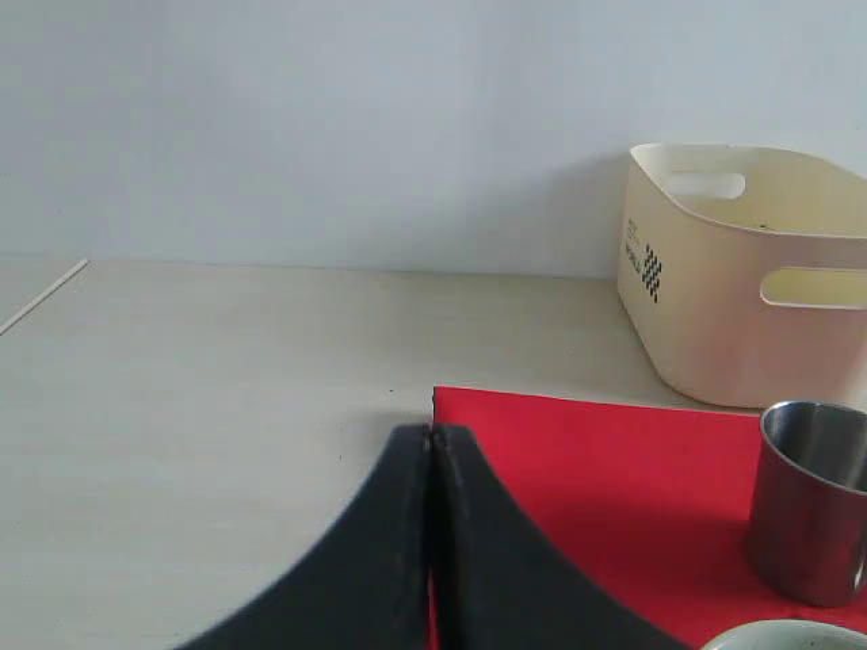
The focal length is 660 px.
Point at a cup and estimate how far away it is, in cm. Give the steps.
Location: (812, 500)
Edge pixels: (806, 401), (806, 603)
Span in pixels = 603 - 401 = 202 px
True span ~ 10.0 cm
Depth = focal length * true span / span in pixels = 660 * 10.0 / 202 = 32.7 cm
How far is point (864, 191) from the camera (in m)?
0.542
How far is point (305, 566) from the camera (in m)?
0.073
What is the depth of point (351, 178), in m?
0.664
